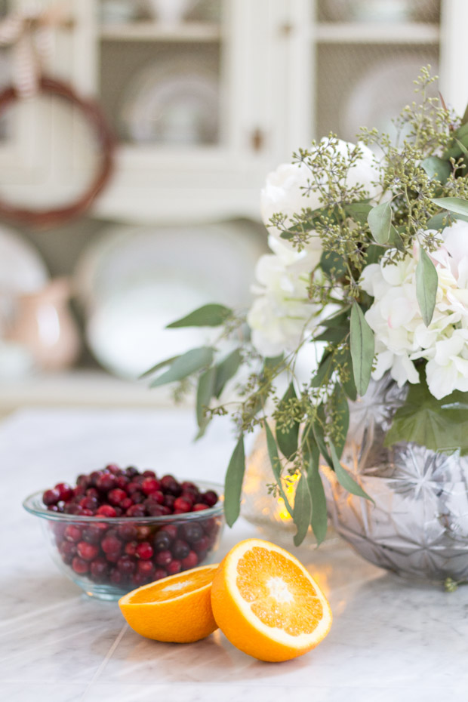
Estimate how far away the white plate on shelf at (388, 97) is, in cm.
331.8
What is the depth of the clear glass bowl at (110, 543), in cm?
117.5
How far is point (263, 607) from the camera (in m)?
1.090
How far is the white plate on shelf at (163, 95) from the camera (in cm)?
330.9
